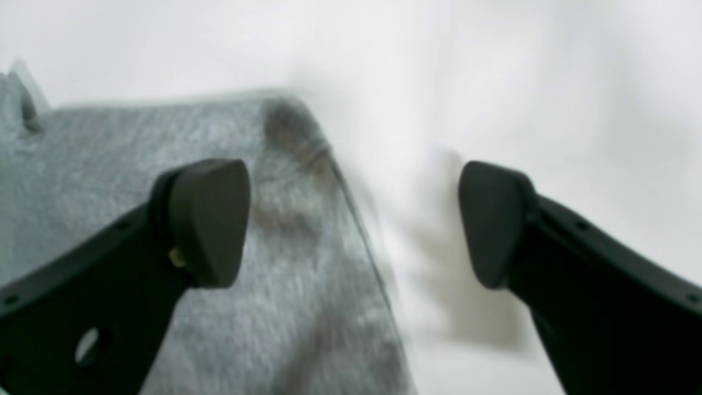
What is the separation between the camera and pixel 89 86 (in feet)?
0.527

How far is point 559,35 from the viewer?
0.354 ft

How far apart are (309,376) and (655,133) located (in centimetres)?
16.0

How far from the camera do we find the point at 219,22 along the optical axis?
141 millimetres

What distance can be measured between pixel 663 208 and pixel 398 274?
94mm

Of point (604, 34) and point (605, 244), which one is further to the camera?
point (604, 34)

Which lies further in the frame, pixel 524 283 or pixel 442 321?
pixel 442 321

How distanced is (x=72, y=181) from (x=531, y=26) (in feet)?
0.629

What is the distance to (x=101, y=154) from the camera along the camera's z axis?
0.123 meters

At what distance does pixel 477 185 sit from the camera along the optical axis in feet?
0.283

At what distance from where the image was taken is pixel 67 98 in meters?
0.164

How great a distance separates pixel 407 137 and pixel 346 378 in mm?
104

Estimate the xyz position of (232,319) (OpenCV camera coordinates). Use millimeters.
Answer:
(-52, 53, 132)

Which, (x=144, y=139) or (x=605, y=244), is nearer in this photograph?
(x=605, y=244)

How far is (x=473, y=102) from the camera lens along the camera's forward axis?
11.5 centimetres

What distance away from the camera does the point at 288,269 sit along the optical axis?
0.412 feet

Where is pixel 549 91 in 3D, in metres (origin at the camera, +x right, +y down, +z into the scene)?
(0.071, -0.038, 0.109)

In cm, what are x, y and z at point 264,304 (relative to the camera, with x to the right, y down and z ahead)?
(-3.7, 4.6, 13.1)

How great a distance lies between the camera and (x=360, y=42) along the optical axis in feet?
0.412

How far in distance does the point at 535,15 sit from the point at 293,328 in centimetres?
15.5

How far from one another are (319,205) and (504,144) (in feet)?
0.241
